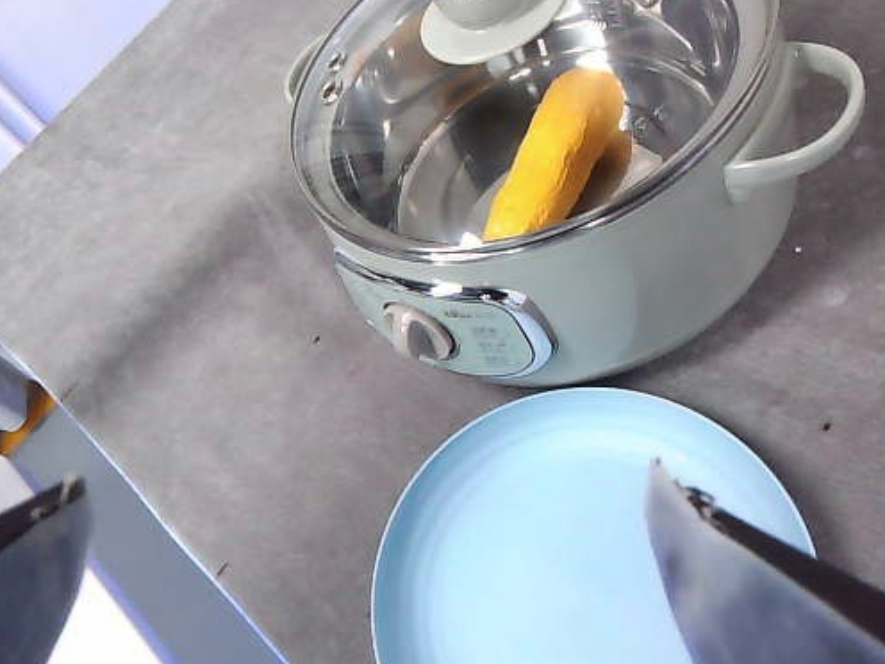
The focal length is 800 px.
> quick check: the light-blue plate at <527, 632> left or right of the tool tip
Right
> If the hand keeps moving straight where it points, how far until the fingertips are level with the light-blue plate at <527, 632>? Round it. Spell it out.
Nineteen centimetres
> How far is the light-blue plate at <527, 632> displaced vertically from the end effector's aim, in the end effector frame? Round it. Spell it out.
Down nineteen centimetres
